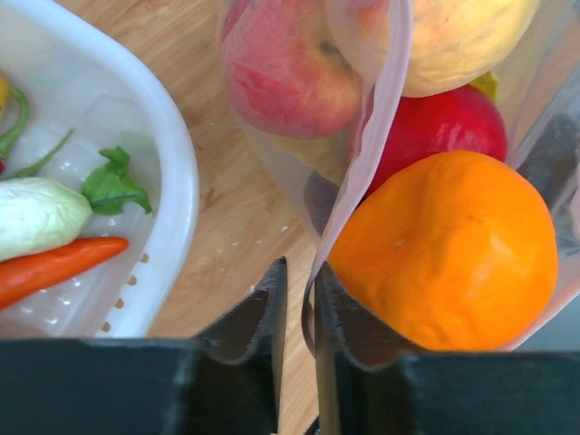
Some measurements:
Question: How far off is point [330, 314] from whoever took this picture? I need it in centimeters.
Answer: 9.3

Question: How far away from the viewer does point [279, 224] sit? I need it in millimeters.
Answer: 360

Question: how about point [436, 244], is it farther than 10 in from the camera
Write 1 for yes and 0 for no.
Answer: 0

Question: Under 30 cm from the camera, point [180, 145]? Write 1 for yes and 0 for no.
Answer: 1

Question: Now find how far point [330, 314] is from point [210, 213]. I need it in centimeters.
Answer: 26.5

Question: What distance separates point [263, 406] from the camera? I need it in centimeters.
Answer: 5.8

